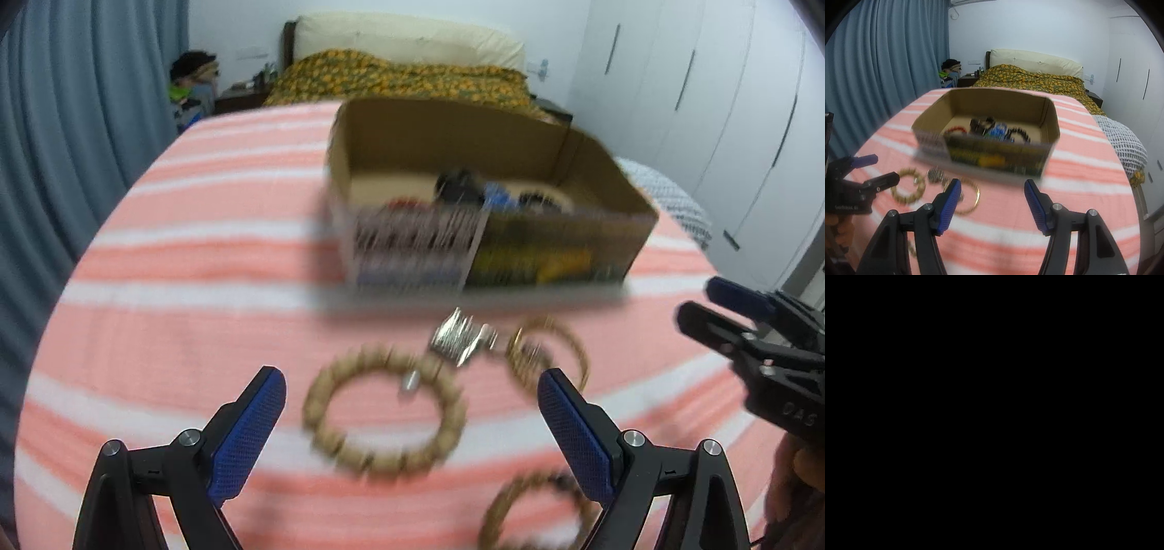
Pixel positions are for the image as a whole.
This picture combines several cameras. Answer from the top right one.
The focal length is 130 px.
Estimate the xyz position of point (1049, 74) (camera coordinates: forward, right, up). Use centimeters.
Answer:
(156.4, 84.6, 103.4)

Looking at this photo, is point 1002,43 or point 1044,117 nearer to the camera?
point 1044,117

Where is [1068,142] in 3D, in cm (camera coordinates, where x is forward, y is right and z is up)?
(27.1, 18.2, 0.5)

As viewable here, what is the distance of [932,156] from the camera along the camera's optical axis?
9.38 inches

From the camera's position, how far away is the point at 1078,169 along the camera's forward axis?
210mm

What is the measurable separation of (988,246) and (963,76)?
7.487ft

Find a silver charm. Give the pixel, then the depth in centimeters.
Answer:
(934, 173), 20.6 centimeters

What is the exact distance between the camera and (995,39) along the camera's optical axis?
4.939 feet

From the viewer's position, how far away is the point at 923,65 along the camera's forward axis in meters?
1.245

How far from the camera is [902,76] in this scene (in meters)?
1.049

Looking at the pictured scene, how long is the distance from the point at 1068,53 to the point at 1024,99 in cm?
195.0

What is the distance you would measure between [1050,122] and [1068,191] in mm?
137

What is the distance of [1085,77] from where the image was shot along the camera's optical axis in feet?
4.770

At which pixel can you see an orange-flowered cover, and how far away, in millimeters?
[1027, 81], 1593 millimeters

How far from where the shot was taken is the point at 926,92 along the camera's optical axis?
144.0 cm

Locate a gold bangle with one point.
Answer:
(976, 194)

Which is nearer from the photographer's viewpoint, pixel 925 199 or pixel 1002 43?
pixel 925 199

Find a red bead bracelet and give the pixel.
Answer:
(956, 129)

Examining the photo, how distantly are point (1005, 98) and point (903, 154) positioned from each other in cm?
27.7

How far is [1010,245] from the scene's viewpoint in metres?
0.127

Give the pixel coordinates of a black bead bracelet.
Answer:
[1021,132]

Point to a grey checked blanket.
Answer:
(1121, 137)
